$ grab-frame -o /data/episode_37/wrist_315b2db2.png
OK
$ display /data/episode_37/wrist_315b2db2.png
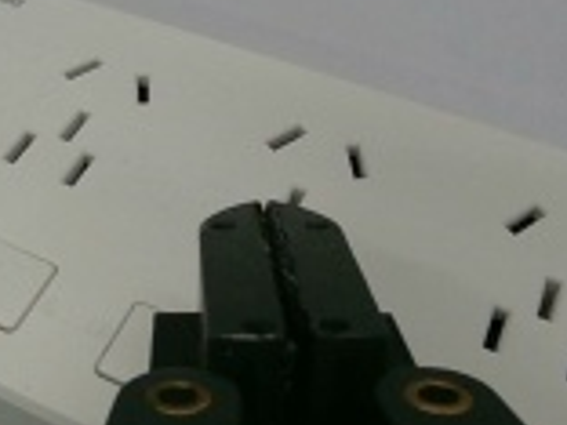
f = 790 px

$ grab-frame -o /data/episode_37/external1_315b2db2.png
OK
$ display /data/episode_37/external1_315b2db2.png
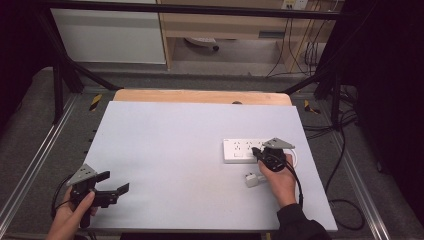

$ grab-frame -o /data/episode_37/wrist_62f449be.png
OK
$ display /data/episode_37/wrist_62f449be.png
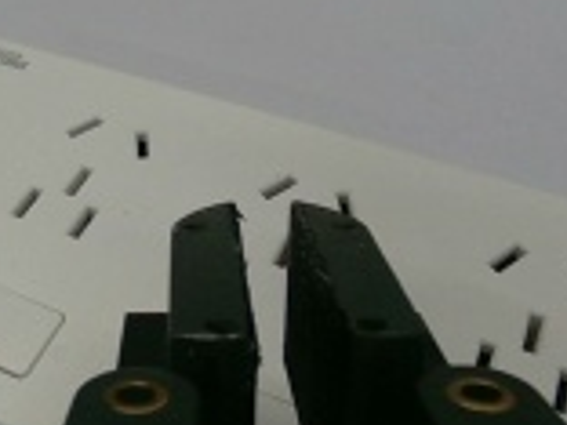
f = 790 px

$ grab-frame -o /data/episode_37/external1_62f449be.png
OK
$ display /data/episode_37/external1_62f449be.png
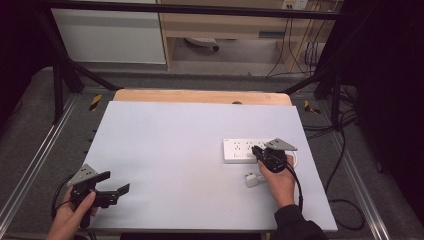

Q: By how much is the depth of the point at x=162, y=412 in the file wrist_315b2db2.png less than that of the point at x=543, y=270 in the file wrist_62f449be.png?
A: 7.7 centimeters
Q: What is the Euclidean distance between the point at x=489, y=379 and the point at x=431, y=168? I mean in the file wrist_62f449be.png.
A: 8.9 centimeters
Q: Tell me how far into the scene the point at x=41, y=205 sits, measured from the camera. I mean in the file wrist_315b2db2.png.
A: 13.3 centimeters
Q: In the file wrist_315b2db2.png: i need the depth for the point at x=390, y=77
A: 19.6 centimeters
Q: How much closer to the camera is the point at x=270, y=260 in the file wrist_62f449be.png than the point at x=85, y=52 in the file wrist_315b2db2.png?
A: 2.6 centimeters
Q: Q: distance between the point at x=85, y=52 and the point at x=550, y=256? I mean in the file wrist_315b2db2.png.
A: 9.6 centimeters
